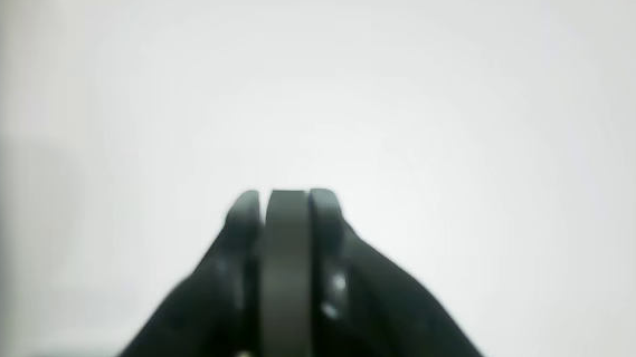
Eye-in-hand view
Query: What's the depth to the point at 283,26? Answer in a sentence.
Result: The range from the camera to the point at 283,26 is 8.8 in.
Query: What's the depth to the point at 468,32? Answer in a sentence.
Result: The range from the camera to the point at 468,32 is 9.1 in.
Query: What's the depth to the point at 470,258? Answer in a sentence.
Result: The range from the camera to the point at 470,258 is 8.5 in.
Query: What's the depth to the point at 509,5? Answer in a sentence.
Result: The range from the camera to the point at 509,5 is 9.3 in.
